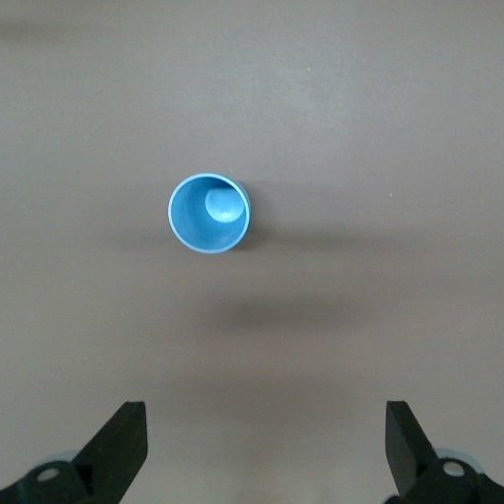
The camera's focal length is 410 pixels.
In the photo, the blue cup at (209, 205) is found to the left of the gripper.
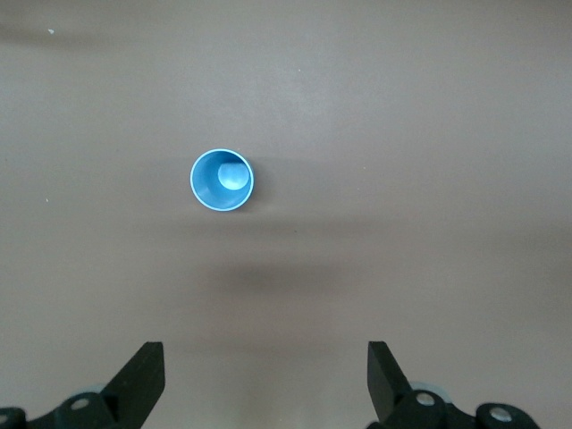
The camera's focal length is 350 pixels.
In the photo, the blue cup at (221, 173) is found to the left of the gripper.
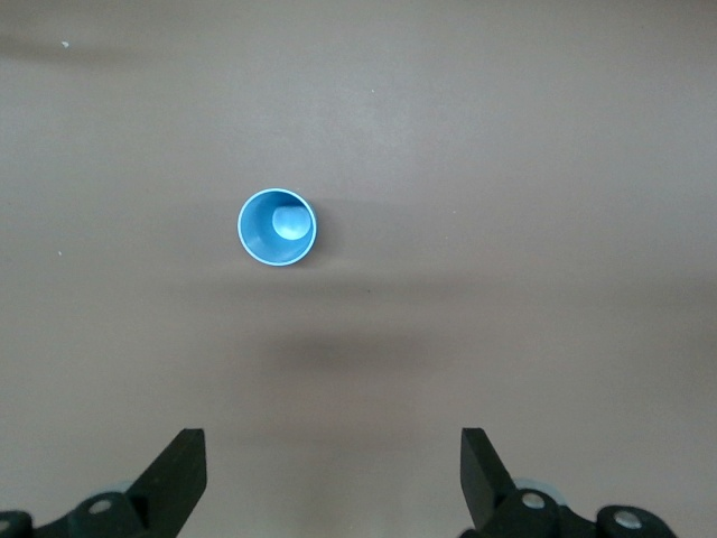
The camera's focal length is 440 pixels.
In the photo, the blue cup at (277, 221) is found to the left of the gripper.
